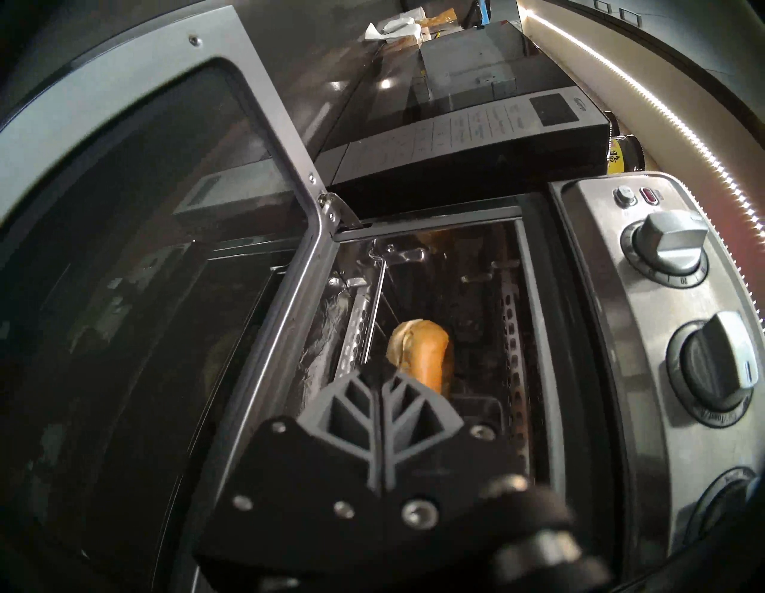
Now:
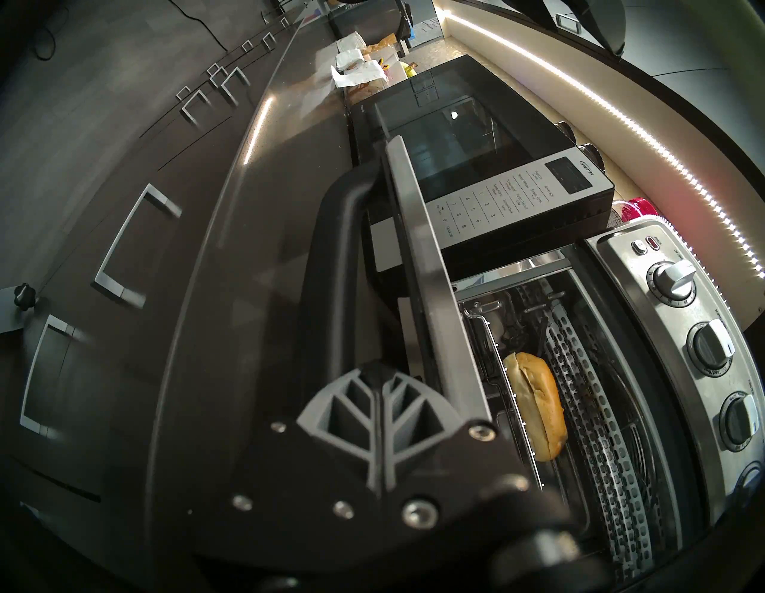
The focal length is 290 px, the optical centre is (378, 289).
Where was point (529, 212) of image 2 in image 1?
[484, 141]
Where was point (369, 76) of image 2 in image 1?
[403, 33]
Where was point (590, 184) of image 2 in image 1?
[576, 118]
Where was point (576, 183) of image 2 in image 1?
[558, 117]
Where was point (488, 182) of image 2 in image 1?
[455, 114]
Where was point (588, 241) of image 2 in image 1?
[553, 184]
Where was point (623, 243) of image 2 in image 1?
[601, 188]
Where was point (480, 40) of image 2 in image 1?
[555, 39]
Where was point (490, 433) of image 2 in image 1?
on the gripper
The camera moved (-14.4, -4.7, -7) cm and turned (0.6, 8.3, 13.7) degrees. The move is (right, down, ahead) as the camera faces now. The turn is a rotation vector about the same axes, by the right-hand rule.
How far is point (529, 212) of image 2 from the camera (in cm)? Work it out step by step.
Match in image 1: (484, 141)
Lens distortion: small
Corrected for the turn = (484, 141) rotated by (-0.6, -8.3, -13.7) degrees = (403, 134)
Disparity in x = 403 − 529 = -126 px
Pixels from centre = 403 − 378 = 25 px
Depth = (focal length × move right − pixels from centre × move ahead) / disparity = (290 × (-14.4) − 25 × (-7)) / (-126) = (-4176 − (-175)) / (-126) = -4001 / (-126) = 31.8 cm
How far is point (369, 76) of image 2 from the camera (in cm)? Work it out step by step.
Match in image 1: (403, 33)
Lens distortion: too large to triangulate
Depth by eye ≈ 65.1 cm
